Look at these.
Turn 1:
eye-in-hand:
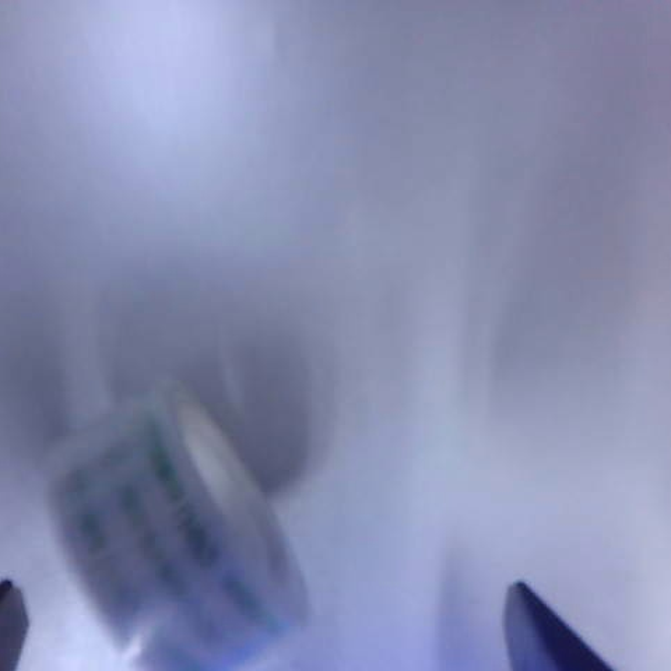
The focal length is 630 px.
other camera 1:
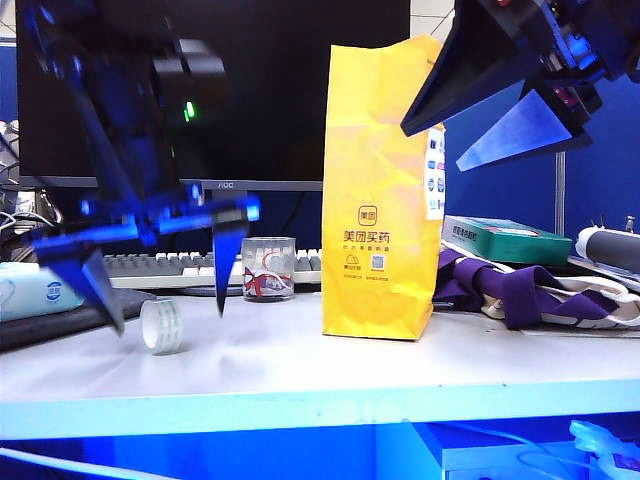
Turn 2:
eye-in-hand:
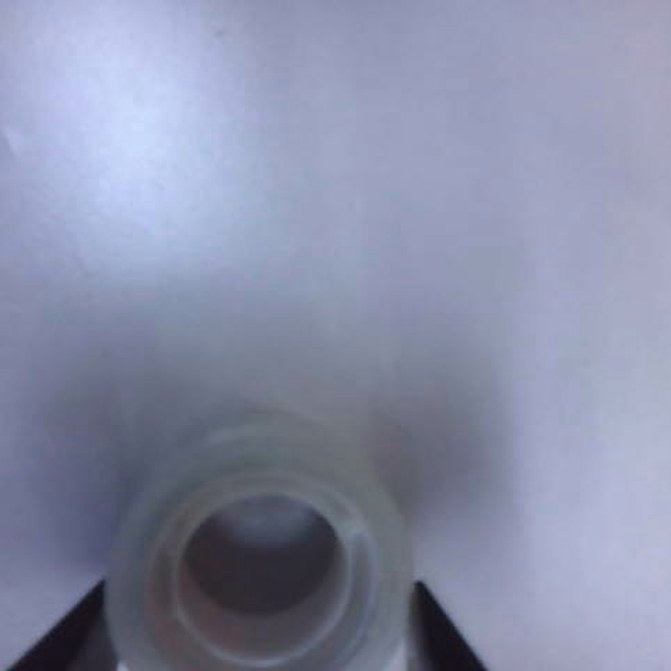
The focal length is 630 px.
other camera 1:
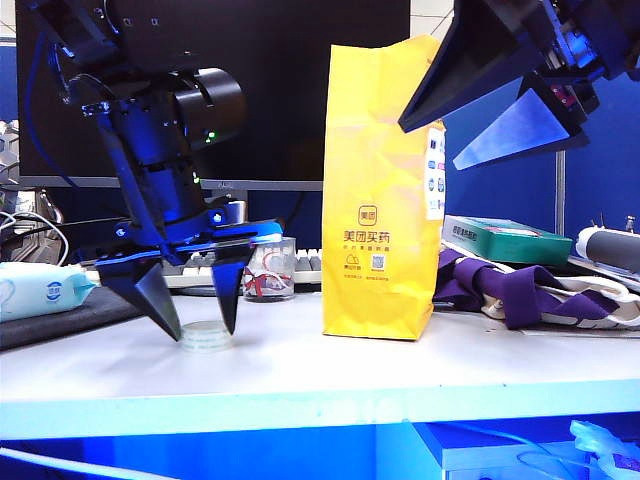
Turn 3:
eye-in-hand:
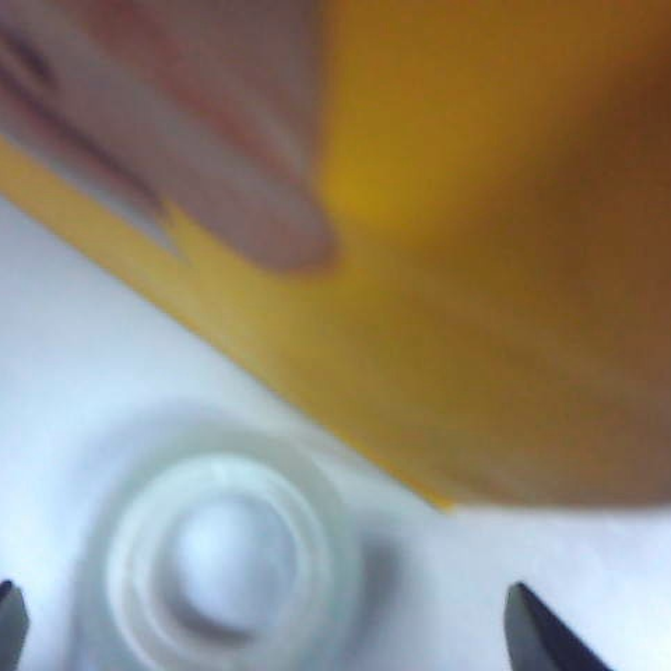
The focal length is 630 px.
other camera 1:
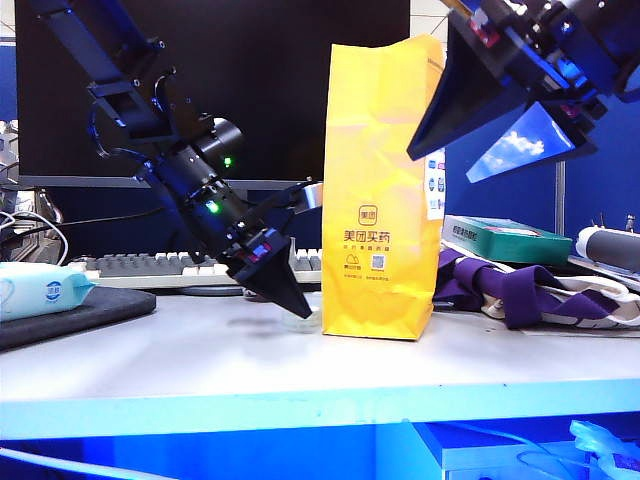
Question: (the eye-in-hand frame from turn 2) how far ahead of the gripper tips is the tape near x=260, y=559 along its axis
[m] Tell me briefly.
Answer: Close to 0.011 m.

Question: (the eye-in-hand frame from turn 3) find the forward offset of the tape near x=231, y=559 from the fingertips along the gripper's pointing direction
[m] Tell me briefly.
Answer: Close to 0.021 m.

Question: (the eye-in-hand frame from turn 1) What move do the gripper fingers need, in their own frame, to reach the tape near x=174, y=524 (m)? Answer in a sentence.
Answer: Head 0.012 m to the left, 0.011 m up and 0.002 m forward.

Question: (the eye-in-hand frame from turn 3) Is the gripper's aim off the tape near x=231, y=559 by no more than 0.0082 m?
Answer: Nope

